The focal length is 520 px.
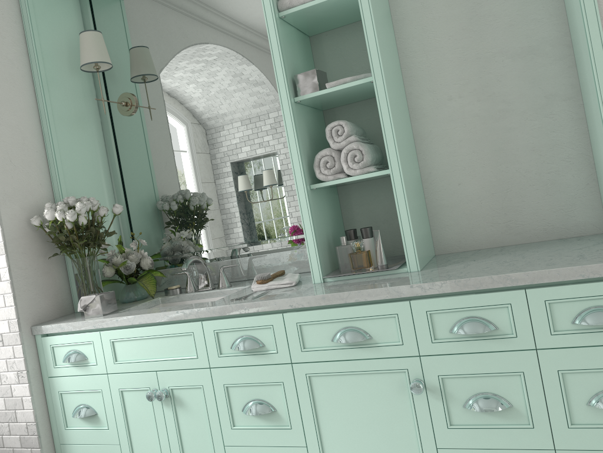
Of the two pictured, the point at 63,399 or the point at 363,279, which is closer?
the point at 363,279

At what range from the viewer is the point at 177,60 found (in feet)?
10.3

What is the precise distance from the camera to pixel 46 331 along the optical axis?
269 centimetres

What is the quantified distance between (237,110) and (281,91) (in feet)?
2.11

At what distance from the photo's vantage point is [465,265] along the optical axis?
2152mm

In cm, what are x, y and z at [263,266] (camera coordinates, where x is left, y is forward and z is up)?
(22, 298, -36)

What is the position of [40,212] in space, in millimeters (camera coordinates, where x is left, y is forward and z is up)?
(1452, 2901, -45)

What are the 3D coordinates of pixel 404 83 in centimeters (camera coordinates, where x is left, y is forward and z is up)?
(-52, 263, 61)

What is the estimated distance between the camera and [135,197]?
3.32m

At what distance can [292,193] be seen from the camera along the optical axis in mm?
2903

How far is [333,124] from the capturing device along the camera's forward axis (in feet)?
7.84

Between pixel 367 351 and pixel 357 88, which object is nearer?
pixel 367 351

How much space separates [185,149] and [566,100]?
6.76ft

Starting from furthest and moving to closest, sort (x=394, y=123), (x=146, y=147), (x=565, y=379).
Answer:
(x=146, y=147)
(x=394, y=123)
(x=565, y=379)

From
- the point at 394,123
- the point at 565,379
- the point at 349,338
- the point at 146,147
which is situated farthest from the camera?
the point at 146,147

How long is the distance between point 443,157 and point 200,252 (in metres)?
1.52

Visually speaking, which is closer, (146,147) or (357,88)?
(357,88)

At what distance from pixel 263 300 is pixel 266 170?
958mm

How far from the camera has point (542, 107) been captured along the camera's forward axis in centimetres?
240

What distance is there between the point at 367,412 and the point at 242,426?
0.58 metres

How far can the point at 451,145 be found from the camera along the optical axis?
8.41 feet

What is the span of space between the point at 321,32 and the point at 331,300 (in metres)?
1.47

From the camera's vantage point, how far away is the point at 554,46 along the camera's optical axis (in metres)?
2.37
